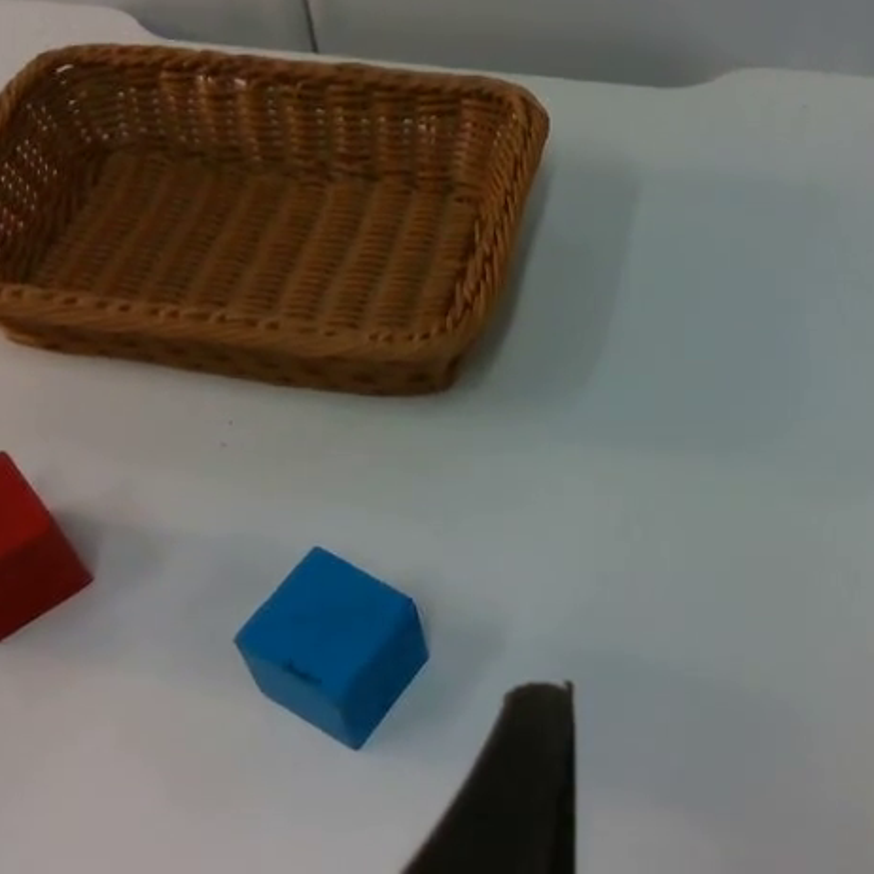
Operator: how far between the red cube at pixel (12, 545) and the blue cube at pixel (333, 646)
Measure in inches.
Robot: ~5.6 in.
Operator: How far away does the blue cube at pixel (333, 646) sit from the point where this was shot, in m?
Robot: ~0.432 m.
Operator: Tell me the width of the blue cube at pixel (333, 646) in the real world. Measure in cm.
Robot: ~6.5 cm.
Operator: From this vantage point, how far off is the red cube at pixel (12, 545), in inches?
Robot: ~18.2 in.
